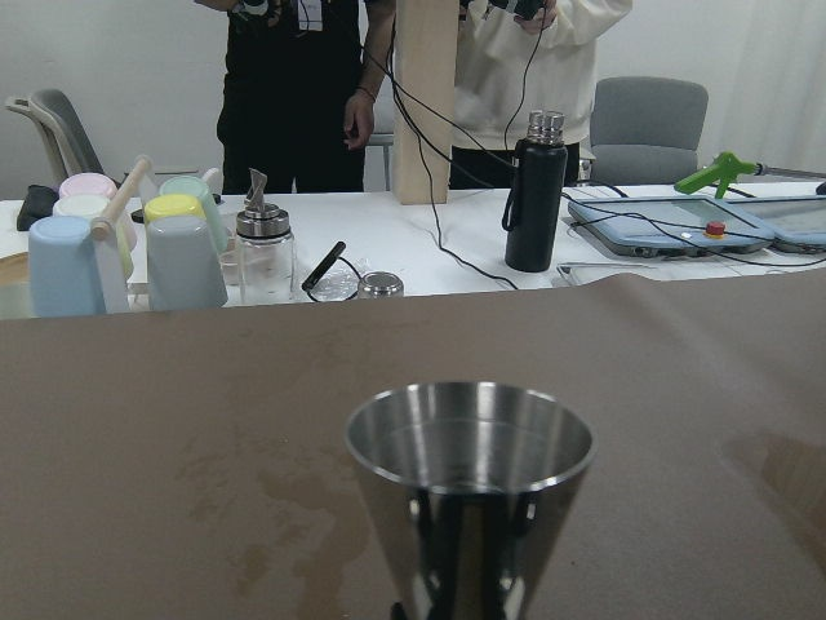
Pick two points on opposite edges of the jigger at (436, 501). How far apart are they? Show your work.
Actual span: about 6.5 cm
Edges: (364, 501), (571, 501)
Span in the image = 571 - 364 = 207 px
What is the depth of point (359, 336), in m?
0.51
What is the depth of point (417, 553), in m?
0.18
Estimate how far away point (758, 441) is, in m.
0.41
